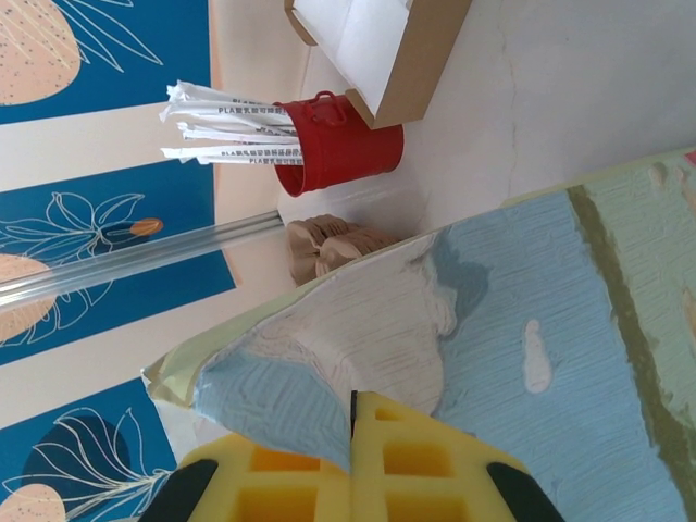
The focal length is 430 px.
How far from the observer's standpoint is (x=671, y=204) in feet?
0.664

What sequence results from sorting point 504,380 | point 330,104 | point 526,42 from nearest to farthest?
point 504,380, point 526,42, point 330,104

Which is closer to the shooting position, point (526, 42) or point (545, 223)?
point (545, 223)

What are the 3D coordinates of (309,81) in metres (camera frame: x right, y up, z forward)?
(-0.052, 0.257, 0.607)

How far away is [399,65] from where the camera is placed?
1.107ft

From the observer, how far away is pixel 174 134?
2.095 feet

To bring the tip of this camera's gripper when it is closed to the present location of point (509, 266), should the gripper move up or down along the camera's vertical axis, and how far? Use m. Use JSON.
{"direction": "up", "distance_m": 0.031}

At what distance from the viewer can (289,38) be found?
575mm

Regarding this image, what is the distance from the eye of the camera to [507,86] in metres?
0.312

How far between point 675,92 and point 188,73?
0.530 metres

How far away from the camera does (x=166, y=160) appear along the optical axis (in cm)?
68.2

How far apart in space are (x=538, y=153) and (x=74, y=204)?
687 mm

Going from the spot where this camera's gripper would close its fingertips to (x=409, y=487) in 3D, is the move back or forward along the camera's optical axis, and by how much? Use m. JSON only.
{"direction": "back", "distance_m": 0.035}

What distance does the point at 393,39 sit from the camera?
0.338 m

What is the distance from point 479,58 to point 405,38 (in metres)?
0.060

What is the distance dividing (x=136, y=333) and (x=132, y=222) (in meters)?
0.216

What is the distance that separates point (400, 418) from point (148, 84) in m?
0.592

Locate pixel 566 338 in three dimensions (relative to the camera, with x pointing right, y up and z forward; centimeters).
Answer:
(8.8, -3.1, 16.9)

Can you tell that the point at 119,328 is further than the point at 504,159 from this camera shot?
Yes

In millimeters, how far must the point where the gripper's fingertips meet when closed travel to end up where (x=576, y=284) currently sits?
125

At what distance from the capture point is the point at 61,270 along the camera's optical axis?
814 millimetres

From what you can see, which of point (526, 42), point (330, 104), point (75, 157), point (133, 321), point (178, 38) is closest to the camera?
point (526, 42)

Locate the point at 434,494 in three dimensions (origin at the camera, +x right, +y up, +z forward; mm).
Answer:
(12, -32, 58)

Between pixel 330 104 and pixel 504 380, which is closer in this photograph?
pixel 504 380

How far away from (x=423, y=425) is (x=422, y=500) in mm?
17

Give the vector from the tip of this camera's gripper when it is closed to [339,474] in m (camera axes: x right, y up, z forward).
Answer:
(-0.002, 0.003, -0.033)

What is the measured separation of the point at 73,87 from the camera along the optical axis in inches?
19.78
